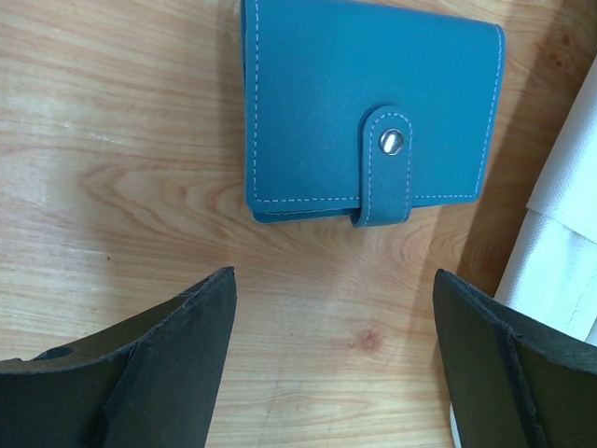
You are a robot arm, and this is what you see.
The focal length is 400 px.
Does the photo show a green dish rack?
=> No.
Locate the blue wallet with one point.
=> (371, 112)
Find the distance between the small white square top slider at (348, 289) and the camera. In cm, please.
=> Not in the image.
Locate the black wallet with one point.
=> No black wallet visible.
